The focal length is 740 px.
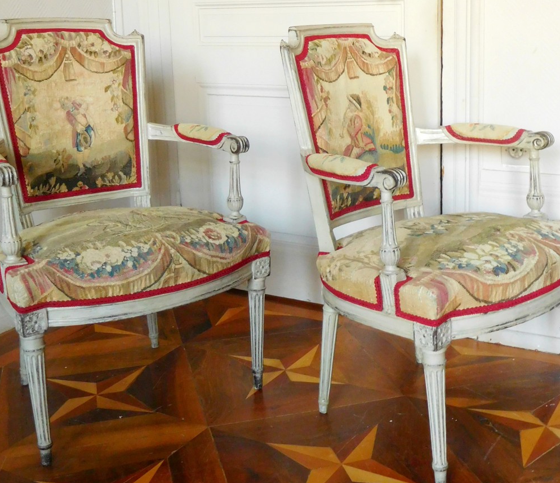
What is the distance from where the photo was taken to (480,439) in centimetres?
171

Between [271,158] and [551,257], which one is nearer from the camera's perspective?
[551,257]

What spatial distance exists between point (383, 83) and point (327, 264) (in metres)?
0.53

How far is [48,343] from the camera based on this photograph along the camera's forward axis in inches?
91.5

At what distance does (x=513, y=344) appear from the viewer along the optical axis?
2182 millimetres

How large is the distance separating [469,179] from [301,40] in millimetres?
719

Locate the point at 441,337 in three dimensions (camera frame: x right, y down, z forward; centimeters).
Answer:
(32, 19, 144)

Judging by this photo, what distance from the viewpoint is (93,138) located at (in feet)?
6.38

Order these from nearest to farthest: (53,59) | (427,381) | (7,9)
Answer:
(427,381)
(53,59)
(7,9)

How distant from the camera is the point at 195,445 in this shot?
5.71 ft

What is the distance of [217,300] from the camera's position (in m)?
2.65

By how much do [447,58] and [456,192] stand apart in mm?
388

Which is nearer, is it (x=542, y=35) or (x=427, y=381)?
(x=427, y=381)

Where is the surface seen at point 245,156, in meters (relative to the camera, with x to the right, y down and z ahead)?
(-0.12, -0.29, 2.55)

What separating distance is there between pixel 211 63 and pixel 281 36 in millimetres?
293

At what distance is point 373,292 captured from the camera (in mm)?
1496

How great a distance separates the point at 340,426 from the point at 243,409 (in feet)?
0.85

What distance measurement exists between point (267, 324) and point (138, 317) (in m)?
0.45

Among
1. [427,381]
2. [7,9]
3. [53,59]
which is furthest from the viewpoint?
[7,9]

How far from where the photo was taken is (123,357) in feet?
7.22

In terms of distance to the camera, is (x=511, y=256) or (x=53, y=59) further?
(x=53, y=59)

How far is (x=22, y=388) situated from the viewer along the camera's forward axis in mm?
2024

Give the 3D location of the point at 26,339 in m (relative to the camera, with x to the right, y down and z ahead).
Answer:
(-0.53, 0.20, 1.55)
